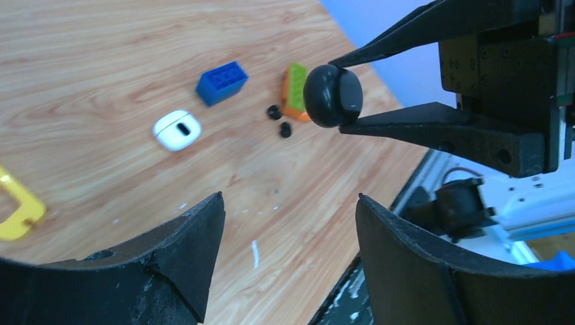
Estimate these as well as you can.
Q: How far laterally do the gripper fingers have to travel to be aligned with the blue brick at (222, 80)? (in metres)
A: Best guess: 0.096 metres to the left.
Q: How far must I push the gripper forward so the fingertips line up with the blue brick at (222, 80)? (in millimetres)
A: Roughly 263 millimetres ahead of the tips.
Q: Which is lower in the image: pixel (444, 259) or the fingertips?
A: Pixel (444, 259) is lower in the image.
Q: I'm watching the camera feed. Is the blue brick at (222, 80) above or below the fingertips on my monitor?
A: The blue brick at (222, 80) appears above the fingertips in the frame.
